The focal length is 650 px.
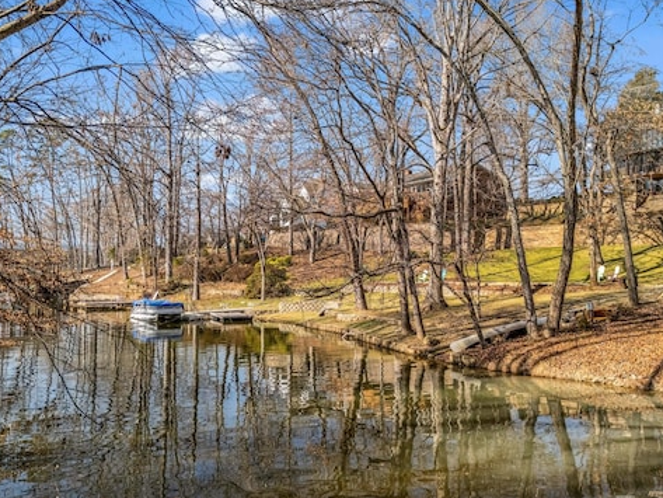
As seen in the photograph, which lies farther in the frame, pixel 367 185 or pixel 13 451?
pixel 367 185

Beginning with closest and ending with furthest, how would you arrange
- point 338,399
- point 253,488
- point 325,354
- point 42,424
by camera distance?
point 253,488, point 42,424, point 338,399, point 325,354

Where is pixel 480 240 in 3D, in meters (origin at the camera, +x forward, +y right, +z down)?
(38.37, 8.72, -0.50)

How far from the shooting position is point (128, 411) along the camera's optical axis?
11.0 meters

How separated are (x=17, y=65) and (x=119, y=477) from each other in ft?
17.2

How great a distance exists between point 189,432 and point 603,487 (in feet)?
18.6

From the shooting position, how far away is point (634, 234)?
116ft

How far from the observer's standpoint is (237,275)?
41.5 metres

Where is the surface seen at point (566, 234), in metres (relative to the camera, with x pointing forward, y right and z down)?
(15.24, 5.48, -0.33)

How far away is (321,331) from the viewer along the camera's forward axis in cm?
2532

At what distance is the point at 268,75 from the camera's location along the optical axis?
3939mm

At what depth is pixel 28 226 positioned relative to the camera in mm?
5444

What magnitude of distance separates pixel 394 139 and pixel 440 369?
687cm

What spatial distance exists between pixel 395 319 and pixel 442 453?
14.4 meters

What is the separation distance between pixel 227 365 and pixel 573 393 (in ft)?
28.8

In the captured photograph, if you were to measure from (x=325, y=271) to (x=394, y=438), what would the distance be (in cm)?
3237

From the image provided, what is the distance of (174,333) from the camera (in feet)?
86.1

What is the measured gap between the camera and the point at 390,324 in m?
22.6

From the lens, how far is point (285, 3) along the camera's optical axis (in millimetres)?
3125

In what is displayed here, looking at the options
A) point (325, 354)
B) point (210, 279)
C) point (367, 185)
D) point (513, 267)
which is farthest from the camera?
point (210, 279)

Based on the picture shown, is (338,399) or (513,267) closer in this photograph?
(338,399)

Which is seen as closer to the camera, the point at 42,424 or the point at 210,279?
the point at 42,424

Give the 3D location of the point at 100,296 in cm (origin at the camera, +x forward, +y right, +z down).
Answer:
(4109, -1482, 305)
